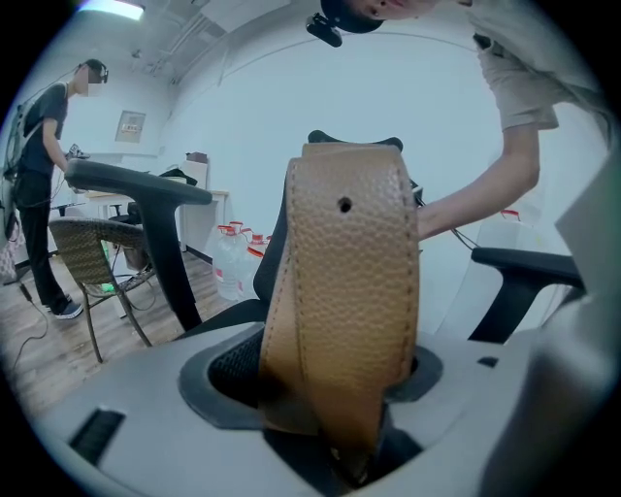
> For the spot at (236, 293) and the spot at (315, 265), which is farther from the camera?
Of the pair the spot at (236, 293) and the spot at (315, 265), the one farther out is the spot at (236, 293).
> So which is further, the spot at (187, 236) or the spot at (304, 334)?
Comparing the spot at (304, 334) and the spot at (187, 236), the more distant object is the spot at (187, 236).
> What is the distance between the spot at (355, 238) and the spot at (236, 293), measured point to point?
The distance from the spot at (355, 238) to the spot at (236, 293) is 104.3 centimetres.
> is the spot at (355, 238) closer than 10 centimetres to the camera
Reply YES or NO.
YES
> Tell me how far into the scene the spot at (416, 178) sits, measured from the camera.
The spot at (416, 178) sits 60.7 centimetres from the camera.
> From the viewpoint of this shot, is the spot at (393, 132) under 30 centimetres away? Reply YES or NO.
NO
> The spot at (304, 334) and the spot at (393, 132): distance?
In the real scene, the spot at (304, 334) and the spot at (393, 132) are separated by 93.7 centimetres, point to point.
